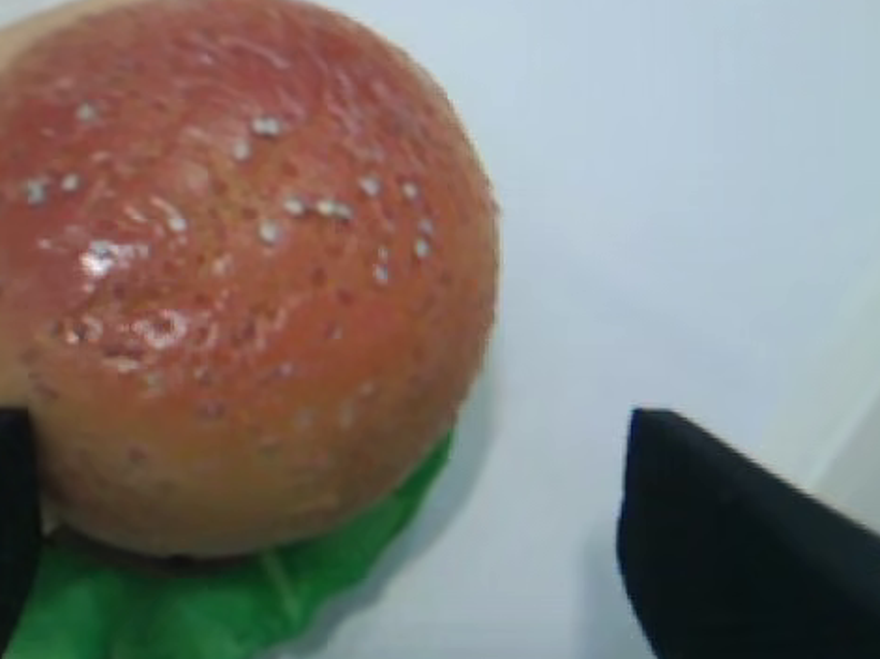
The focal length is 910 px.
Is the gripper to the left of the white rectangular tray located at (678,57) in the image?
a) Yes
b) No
a)
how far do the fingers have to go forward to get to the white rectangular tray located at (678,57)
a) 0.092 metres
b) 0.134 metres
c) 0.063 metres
b)
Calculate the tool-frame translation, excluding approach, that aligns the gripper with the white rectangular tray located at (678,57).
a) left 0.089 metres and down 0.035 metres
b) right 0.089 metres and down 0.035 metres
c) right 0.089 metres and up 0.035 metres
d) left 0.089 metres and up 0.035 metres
c)
